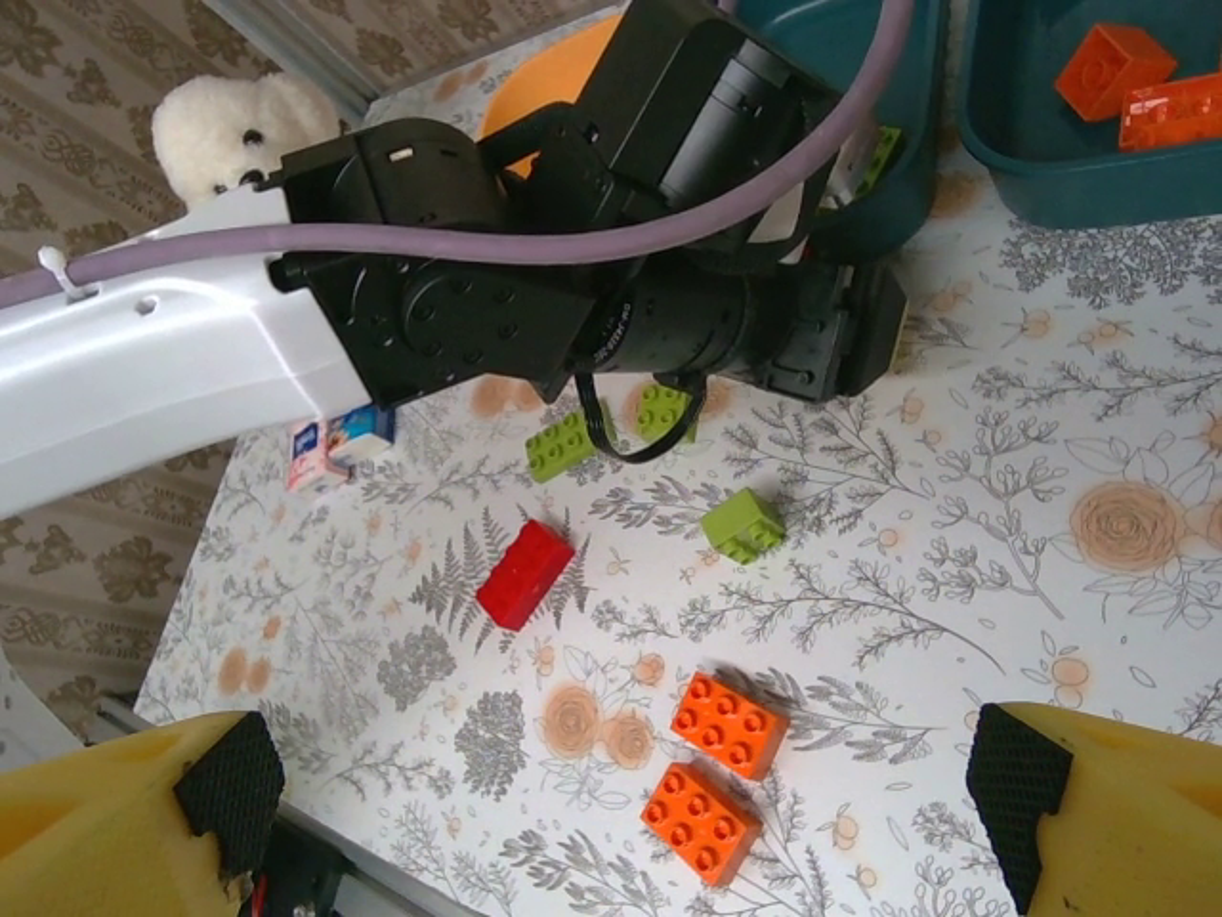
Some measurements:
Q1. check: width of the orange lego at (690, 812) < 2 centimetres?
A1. no

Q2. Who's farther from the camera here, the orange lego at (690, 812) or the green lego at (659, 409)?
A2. the green lego

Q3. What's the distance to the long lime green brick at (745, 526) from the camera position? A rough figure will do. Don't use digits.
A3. thirty-seven centimetres

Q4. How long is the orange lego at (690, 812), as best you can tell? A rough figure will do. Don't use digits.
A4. five centimetres

